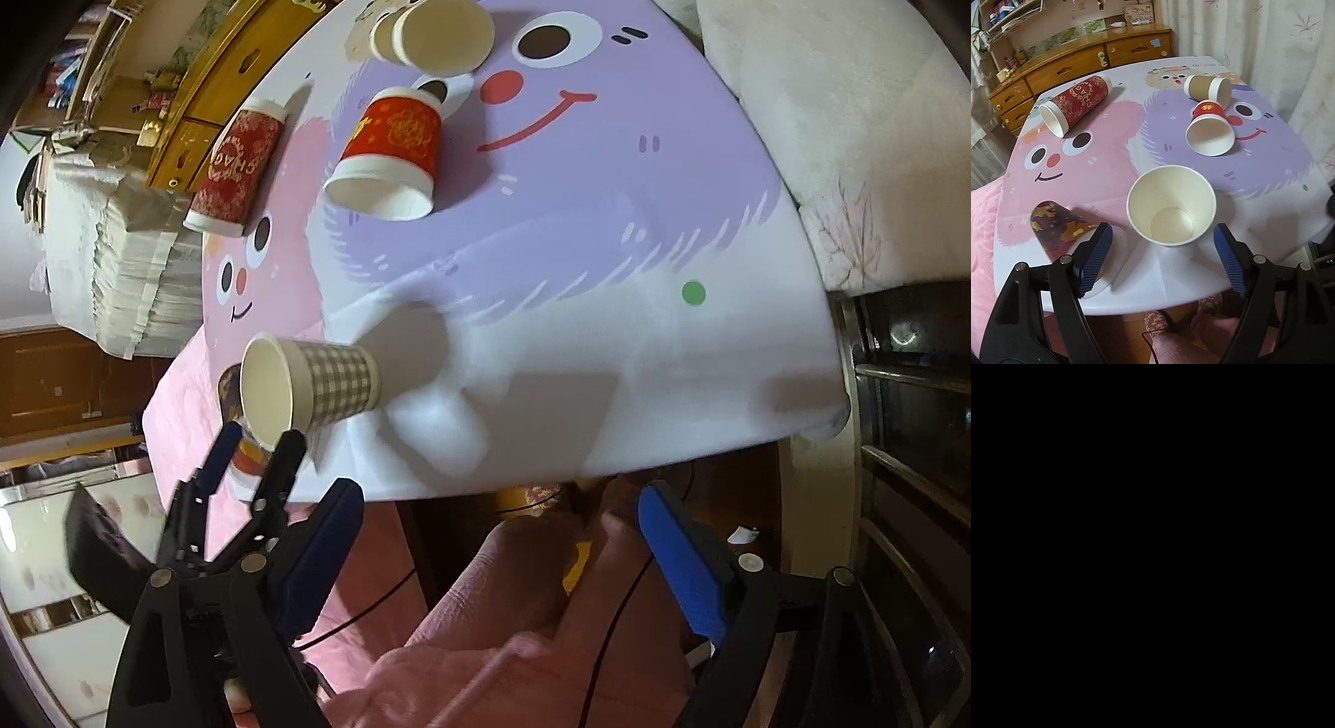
Prompt: Estimate how far from the lens the dark leaf-patterned cup located at x=1059, y=228 is. [centimetres]
Response: ~15.7 cm

Prompt: how far the table located at x=1266, y=238 from the grey-checked white paper cup located at x=1171, y=209
[centimetres]
Response: ~14.5 cm

Prompt: From where the camera stands, is the grey-checked white paper cup located at x=1171, y=209 or the brown cup located at x=1209, y=89 closer?
Response: the grey-checked white paper cup

Prompt: Compare the depth of the dark red tall cup located at x=1075, y=104 and the table located at x=1266, y=238. Which is farther?
Response: the dark red tall cup

Prompt: depth of the spot at pixel x=1141, y=105
[centimetres]
Response: ~36.7 cm

Prompt: nearer the camera? the spot at pixel x=1234, y=271 or the spot at pixel x=1257, y=149
Response: the spot at pixel x=1234, y=271

